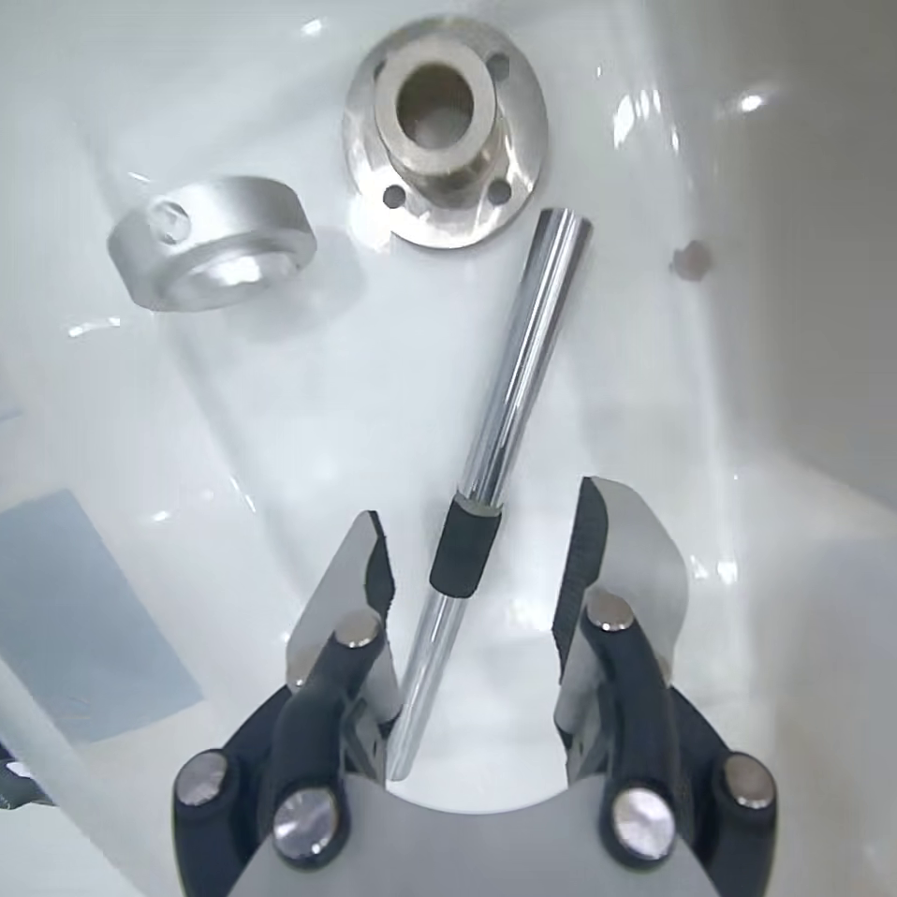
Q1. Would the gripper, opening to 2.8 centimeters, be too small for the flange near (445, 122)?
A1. yes

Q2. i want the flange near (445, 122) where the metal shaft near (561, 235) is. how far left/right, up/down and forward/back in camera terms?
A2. 3.5 centimeters right, then 2.8 centimeters down, then 1.3 centimeters forward

